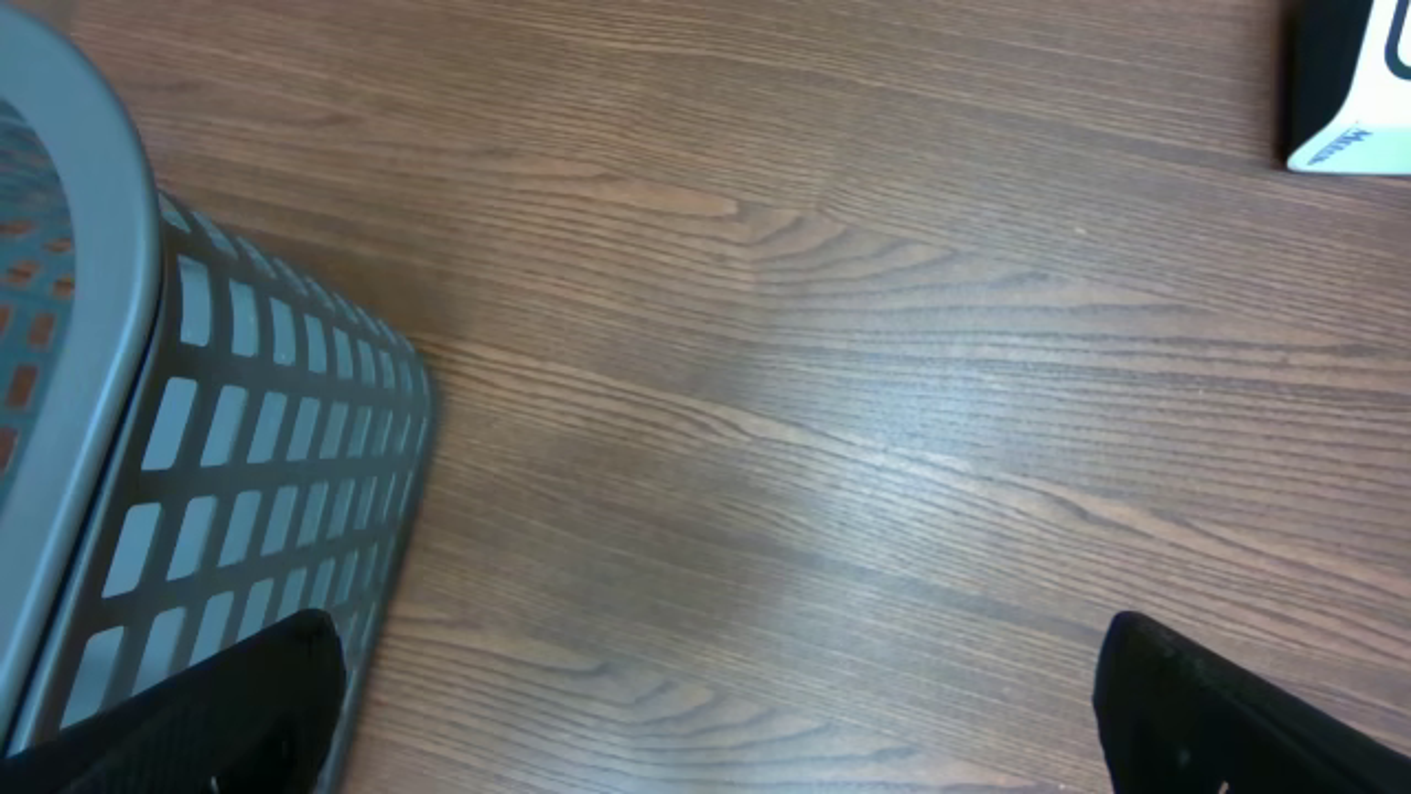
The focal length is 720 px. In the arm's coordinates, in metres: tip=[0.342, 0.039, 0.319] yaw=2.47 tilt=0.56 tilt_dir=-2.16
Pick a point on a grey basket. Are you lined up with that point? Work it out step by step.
Grey basket: at (217, 426)
Spot straight below the gripper: (736, 511)
Error right in the picture ≈ -0.158 m
Error up in the picture ≈ 0.035 m
Picture right, in the arm's axes = (cos(yaw), sin(yaw)) = (cos(2.47), sin(2.47)) = (-0.783, 0.622)
Picture up, in the arm's axes = (-sin(yaw), cos(yaw)) = (-0.622, -0.783)
Move = error right · picture right + error up · picture up = -0.158 · (-0.783, 0.622) + 0.035 · (-0.622, -0.783) = (0.102, -0.126) m
Target = tip + move = (0.342, 0.039) + (0.102, -0.126) = (0.444, -0.087) m
Length of the move = √(0.102² + (-0.126)²) = 0.162 m
Lined up (within 0.02 m)? 0.162 ≥ 0.02, so no
